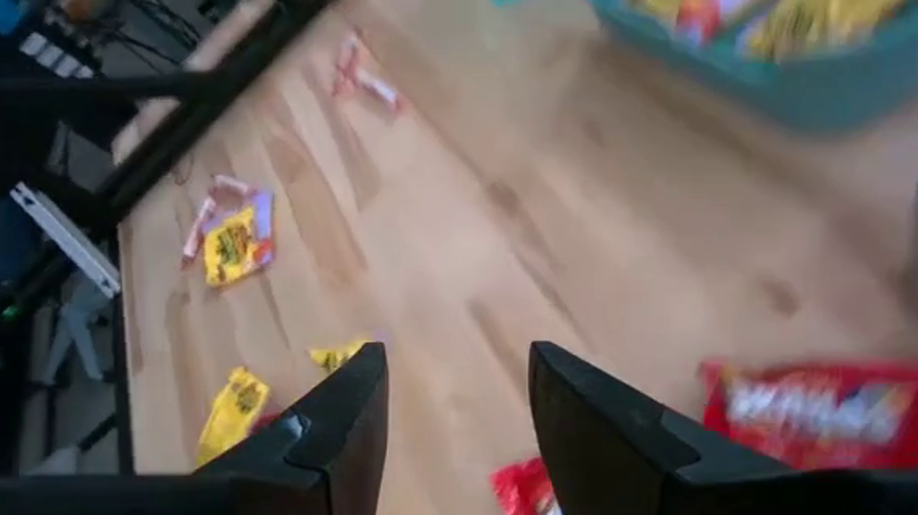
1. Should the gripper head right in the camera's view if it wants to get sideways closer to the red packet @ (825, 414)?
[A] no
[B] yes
B
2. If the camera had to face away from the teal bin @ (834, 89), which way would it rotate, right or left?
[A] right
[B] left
B
